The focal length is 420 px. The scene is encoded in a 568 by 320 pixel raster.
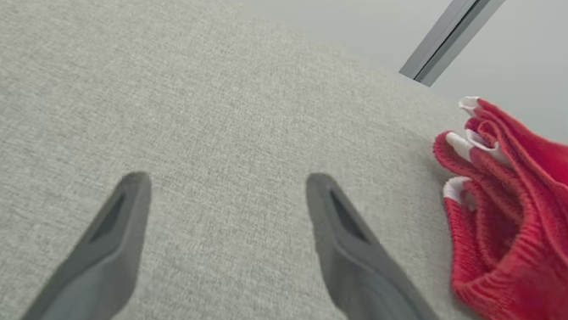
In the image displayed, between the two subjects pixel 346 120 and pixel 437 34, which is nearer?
pixel 346 120

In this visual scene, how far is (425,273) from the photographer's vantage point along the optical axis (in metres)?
0.209

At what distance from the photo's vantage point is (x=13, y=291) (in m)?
0.126

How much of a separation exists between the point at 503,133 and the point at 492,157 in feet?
0.043

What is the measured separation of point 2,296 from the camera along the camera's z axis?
12.4cm

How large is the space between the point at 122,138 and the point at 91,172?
0.084ft

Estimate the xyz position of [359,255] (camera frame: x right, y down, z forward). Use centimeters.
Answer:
(1.4, 1.8, 8.0)

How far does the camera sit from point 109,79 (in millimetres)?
212

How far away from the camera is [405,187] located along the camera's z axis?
254 millimetres

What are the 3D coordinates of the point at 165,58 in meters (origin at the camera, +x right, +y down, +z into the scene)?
(-0.071, -0.062, 0.247)

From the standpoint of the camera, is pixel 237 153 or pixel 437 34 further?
pixel 437 34

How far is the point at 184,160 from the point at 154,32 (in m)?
0.115

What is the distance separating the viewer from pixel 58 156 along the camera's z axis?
0.166 m

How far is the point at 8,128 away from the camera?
0.165m

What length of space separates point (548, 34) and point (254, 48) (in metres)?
0.564

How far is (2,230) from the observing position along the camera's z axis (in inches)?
5.39

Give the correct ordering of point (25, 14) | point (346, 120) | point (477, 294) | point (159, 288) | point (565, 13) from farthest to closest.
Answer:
point (565, 13) > point (346, 120) > point (25, 14) > point (477, 294) > point (159, 288)

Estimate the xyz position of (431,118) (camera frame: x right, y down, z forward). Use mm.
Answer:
(119, -34, 345)

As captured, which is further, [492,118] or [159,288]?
[492,118]

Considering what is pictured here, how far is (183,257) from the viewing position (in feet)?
0.524

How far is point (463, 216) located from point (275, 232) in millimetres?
116

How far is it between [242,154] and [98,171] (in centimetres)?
7.2

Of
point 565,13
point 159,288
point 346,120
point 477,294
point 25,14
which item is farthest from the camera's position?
point 565,13
